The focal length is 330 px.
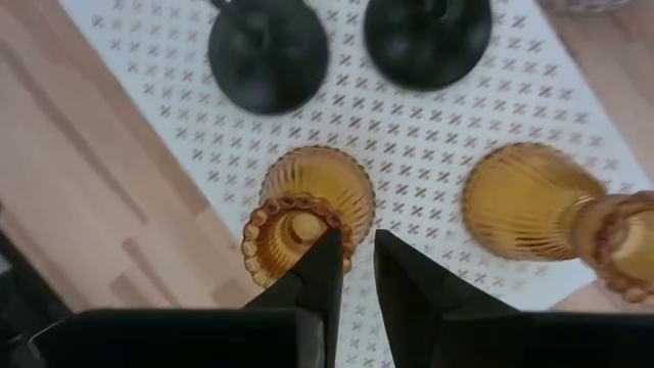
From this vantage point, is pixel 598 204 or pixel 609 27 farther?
pixel 609 27

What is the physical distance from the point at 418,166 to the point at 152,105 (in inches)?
6.43

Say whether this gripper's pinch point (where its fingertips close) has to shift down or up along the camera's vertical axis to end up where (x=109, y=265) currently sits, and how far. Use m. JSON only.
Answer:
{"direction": "down", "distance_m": 0.070}

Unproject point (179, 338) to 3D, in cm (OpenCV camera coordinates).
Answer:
(-1.5, 1.6, 3.4)

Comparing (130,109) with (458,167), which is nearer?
(458,167)

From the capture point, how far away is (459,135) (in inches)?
7.53

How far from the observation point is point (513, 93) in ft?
0.61

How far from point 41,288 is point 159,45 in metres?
0.35

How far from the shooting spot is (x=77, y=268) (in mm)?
370

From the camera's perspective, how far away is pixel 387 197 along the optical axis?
0.650ft

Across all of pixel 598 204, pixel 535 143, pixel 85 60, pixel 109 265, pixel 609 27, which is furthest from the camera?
pixel 109 265

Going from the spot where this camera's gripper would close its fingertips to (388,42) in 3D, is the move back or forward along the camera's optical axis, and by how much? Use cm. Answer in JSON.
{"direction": "forward", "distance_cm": 4.7}

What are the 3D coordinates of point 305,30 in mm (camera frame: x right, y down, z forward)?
(-10, -73, 155)

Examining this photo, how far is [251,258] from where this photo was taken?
4.65 inches

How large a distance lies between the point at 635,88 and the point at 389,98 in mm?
282

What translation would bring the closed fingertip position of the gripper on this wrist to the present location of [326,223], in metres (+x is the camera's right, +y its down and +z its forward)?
(-0.011, -0.005, 0.014)

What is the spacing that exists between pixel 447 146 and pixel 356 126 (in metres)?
0.05

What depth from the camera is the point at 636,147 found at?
31.6 cm

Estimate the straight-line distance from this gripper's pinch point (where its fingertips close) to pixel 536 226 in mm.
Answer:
92

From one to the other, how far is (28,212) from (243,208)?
12.83 inches

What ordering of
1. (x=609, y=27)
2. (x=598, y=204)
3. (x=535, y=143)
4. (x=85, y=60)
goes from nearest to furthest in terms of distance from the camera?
1. (x=598, y=204)
2. (x=535, y=143)
3. (x=609, y=27)
4. (x=85, y=60)

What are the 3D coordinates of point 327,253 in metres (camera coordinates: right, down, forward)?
(0.000, 0.017, 0.084)

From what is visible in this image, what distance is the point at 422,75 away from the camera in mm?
156

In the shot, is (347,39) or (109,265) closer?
(347,39)

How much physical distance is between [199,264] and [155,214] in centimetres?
7.1

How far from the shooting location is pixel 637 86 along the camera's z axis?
1.013 feet

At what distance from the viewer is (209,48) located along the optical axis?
184 millimetres
